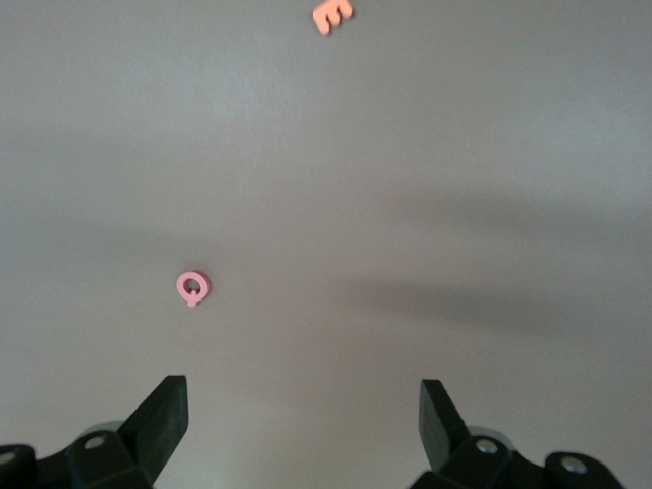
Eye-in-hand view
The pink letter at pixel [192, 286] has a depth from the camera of 16.4 inches.
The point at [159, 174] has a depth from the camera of 15.3 inches.
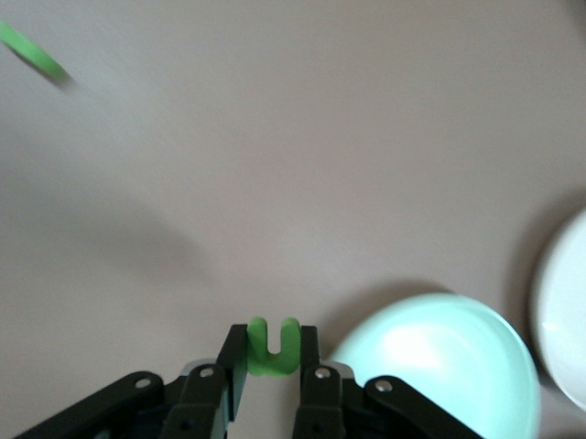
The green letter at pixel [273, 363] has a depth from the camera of 5.6 inches.
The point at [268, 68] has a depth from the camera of 9.6 inches.
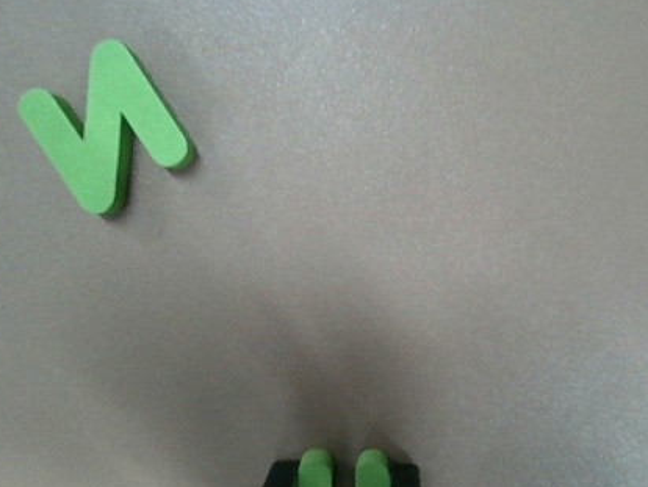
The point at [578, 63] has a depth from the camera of 5.7 inches.
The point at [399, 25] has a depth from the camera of 5.8 inches.
